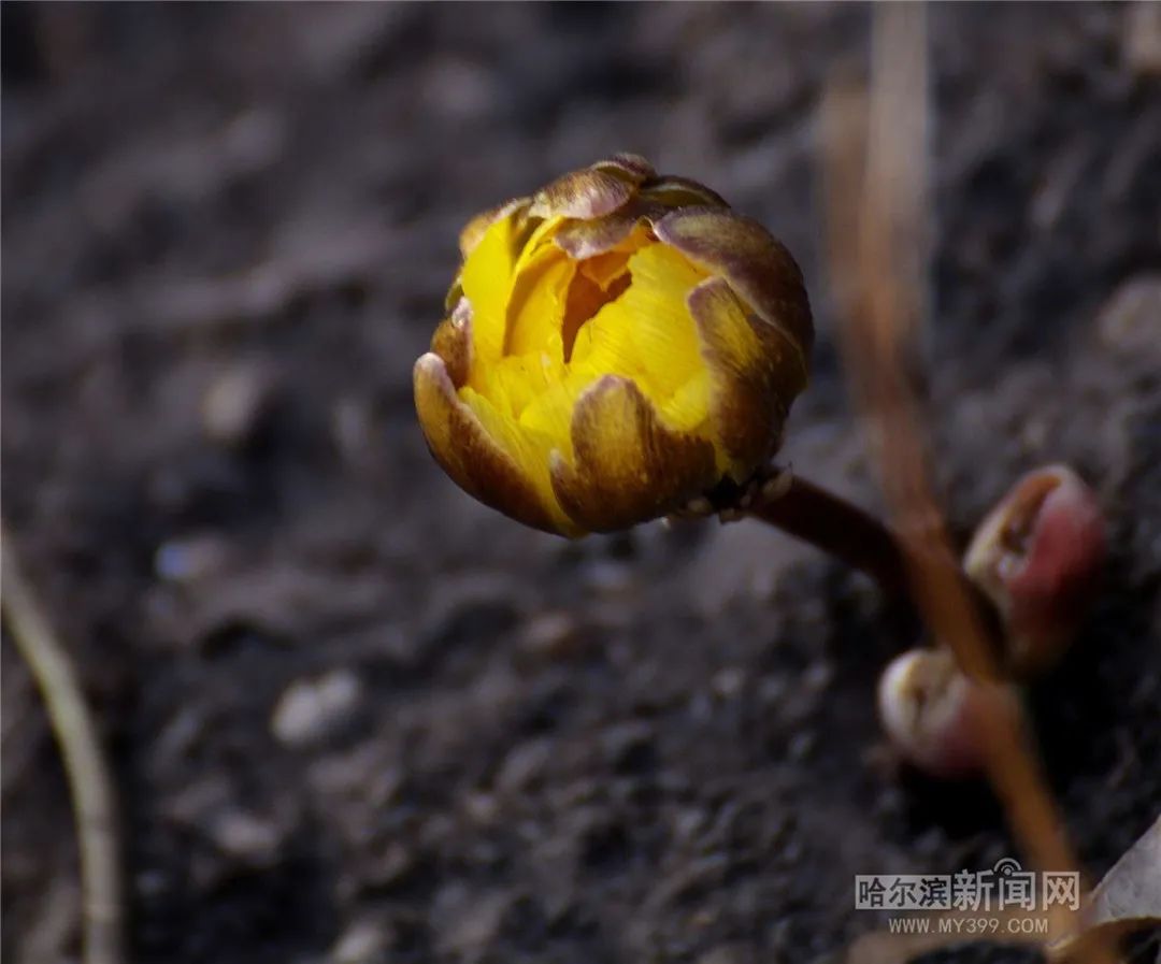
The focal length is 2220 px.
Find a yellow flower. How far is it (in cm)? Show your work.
Location: (613, 349)
Edge pixels: (432, 450), (787, 252)
Apparent size = √((787 − 432)² + (450 − 252)²) = 406 px
True size ≈ 1.6 cm
Distance = focal length × true size / apparent size = 2220 × 1.6 / 406 = 8.7 cm
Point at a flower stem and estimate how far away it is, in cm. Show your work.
Location: (853, 541)
Edge pixels: (759, 490), (999, 619)
Apparent size = √((999 − 759)² + (619 − 490)²) = 272 px
True size ≈ 1.2 cm
Distance = focal length × true size / apparent size = 2220 × 1.2 / 272 = 9.8 cm
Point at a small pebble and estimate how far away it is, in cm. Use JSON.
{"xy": [315, 706], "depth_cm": 11.8}
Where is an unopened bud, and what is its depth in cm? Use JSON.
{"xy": [933, 714], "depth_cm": 10.2}
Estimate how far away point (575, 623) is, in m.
0.12
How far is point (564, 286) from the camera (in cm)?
9.0
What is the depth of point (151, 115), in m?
0.16
